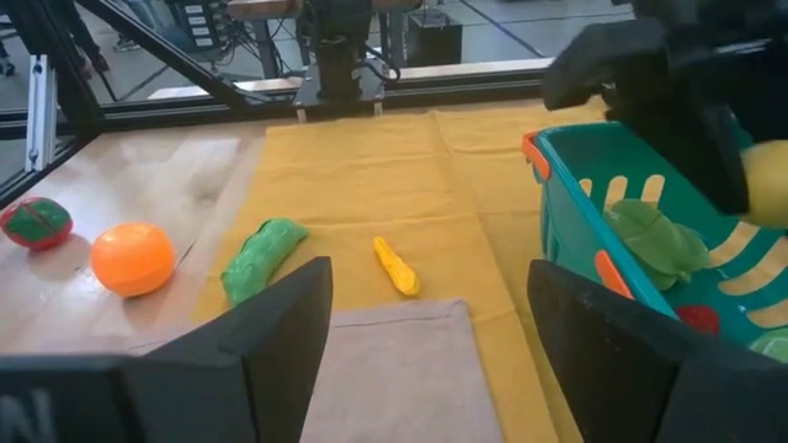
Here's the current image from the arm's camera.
From the image, the width of the green vegetable at (260,256) is estimated at 0.03 m.
The z-distance from the camera to the orange fruit at (131,257) is 0.28 m.
